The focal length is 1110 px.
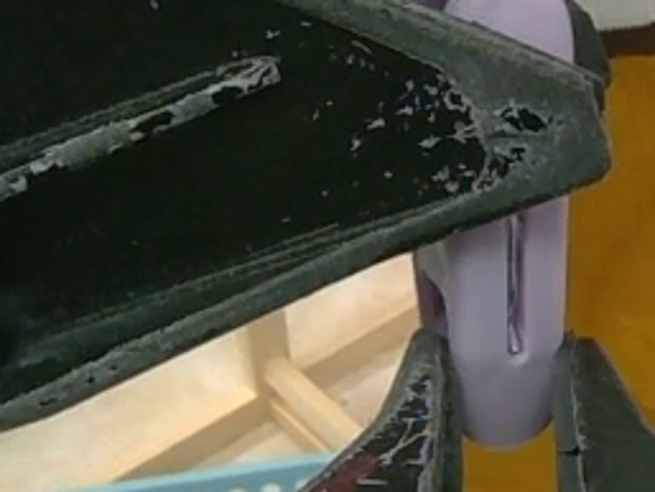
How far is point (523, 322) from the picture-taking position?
5.11 inches

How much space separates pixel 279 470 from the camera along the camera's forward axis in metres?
0.51

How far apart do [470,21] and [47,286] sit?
5.3cm

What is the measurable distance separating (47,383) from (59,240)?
1.6 cm

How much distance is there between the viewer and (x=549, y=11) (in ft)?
0.40

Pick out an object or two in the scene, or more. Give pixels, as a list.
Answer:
- mustard sock [638, 223]

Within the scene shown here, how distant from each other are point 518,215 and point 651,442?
0.113 feet

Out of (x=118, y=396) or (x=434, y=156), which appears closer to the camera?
(x=434, y=156)

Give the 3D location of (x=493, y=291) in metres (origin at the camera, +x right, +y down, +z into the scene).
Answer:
(0.019, 0.005, 0.127)

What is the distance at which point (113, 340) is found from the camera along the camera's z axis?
0.414ft

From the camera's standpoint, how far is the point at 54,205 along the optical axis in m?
0.12

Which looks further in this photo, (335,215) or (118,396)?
(118,396)

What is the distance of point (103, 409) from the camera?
0.66m

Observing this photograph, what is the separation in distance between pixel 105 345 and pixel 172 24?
3.6cm

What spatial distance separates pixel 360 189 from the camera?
118 mm

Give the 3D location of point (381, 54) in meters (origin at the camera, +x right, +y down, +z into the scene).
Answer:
(0.006, -0.019, 0.112)

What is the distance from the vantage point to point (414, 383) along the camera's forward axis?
0.12 meters
